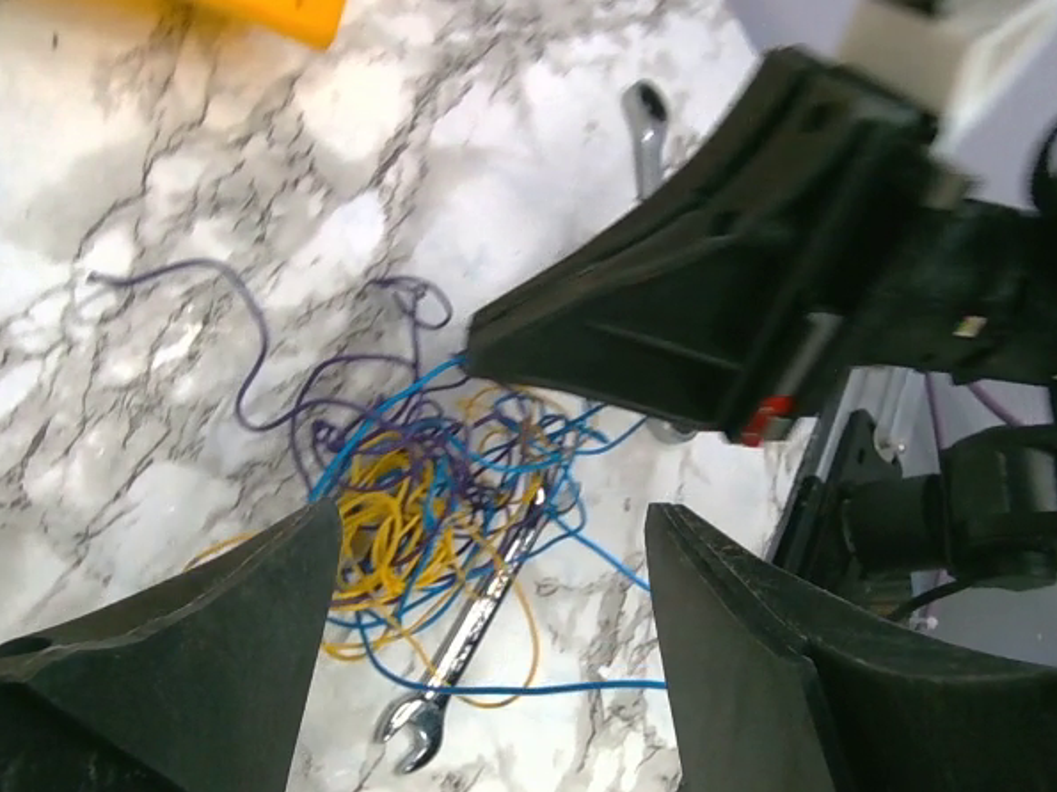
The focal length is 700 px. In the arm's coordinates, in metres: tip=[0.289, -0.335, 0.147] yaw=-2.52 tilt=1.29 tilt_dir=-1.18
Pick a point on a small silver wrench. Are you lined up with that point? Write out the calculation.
Small silver wrench: pixel (418, 711)
Spot straight below the gripper: (291, 582)
Error right in the image ~ 0.054 m
Error up in the image ~ -0.043 m
Image right, in the arm's axes = (cos(yaw), sin(yaw)) = (cos(-2.52), sin(-2.52)) = (-0.813, -0.582)
Image up, in the arm's axes = (-sin(yaw), cos(yaw)) = (0.582, -0.813)
Move = error right * image right + error up * image up = 0.054 * (-0.813, -0.582) + (-0.043) * (0.582, -0.813) = (-0.069, 0.004) m
New position = tip + move = (0.289, -0.335) + (-0.069, 0.004) = (0.220, -0.331) m
Length of the move = sqrt((-0.069)**2 + 0.004**2) = 0.069 m
Lined up (within 0.02 m)? 0.069 >= 0.02, so no
